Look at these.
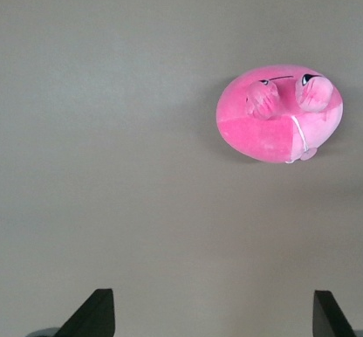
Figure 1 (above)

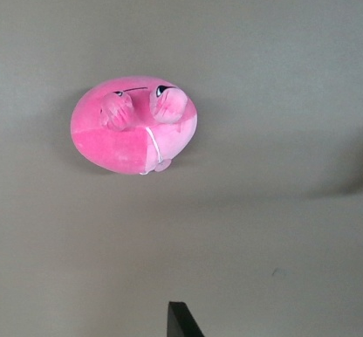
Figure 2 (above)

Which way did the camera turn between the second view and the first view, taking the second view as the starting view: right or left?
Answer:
left
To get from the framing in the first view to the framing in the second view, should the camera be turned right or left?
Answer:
right
